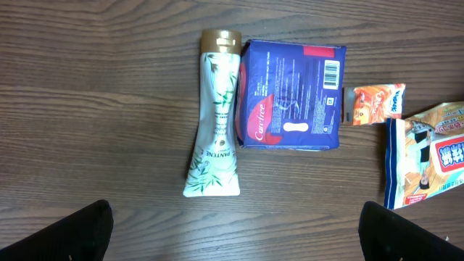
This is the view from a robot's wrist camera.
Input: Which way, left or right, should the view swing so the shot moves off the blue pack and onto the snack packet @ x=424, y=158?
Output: right
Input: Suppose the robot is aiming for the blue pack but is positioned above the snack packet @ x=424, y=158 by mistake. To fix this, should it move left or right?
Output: left
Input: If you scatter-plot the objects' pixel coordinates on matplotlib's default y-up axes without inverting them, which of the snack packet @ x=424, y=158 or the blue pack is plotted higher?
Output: the snack packet
